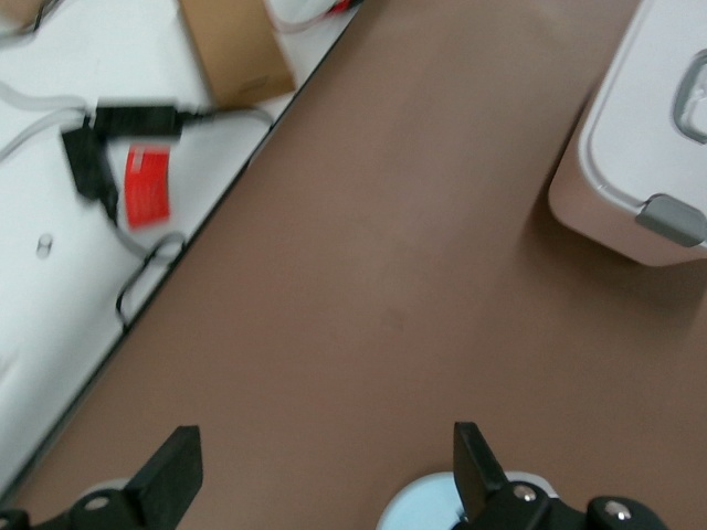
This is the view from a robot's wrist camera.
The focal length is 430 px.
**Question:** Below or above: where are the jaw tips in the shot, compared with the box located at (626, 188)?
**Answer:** below

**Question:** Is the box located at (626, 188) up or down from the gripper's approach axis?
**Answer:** up

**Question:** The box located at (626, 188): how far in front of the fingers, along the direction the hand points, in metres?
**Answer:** 0.285 metres

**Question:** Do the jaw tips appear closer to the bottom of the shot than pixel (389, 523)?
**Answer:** no

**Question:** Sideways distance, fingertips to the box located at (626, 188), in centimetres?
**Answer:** 28.7 centimetres right

